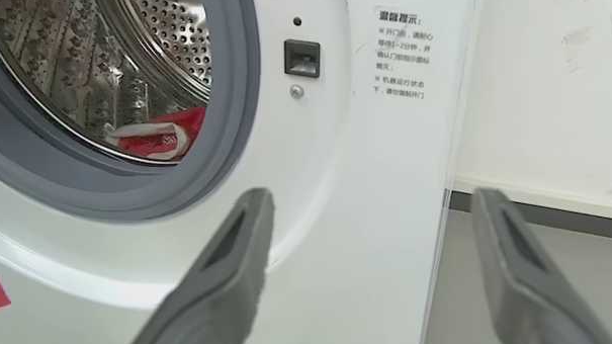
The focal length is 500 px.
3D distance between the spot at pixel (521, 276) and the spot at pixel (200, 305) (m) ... 0.053
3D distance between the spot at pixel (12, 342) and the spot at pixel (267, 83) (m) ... 0.475
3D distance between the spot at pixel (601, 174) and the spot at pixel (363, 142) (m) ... 0.746
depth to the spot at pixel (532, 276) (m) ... 0.080
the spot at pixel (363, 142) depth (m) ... 0.303
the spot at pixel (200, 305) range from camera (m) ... 0.082
